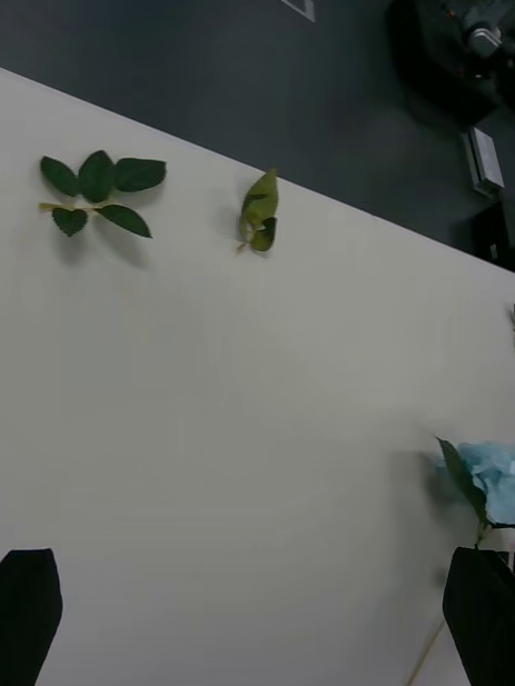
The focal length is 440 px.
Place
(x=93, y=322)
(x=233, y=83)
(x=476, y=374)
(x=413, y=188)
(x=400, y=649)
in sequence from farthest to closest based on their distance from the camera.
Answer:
(x=413, y=188) → (x=233, y=83) → (x=476, y=374) → (x=400, y=649) → (x=93, y=322)

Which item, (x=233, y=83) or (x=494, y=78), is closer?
(x=233, y=83)

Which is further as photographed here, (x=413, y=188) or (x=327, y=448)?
(x=413, y=188)

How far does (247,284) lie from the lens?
0.469 m

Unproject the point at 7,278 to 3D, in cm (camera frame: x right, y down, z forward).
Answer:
(-19.8, -5.1, 34.2)

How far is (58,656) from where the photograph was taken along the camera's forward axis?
0.288 metres

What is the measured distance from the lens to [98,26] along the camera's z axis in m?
1.407

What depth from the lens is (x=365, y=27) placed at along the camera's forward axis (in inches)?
94.52

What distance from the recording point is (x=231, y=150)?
1.574 m

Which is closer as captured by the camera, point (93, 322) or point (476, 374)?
point (93, 322)

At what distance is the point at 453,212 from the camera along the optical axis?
91.81 inches

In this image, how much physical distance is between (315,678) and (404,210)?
6.702 ft

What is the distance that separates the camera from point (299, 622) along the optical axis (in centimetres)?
38.7

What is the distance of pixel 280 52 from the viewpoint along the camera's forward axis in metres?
1.905

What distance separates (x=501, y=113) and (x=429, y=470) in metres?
3.478

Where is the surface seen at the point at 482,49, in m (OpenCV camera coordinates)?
(1.256, -1.646, 2.432)

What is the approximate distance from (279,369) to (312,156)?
1.593 m

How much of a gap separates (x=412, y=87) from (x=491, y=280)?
2.236m

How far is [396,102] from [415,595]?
8.267 ft

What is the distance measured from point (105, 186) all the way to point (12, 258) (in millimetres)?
111

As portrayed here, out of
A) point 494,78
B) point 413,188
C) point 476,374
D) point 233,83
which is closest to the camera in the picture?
point 476,374

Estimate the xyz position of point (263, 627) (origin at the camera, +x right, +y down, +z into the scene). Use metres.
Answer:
(0.005, 0.244, 0.368)

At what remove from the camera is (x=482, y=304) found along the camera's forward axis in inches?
28.39
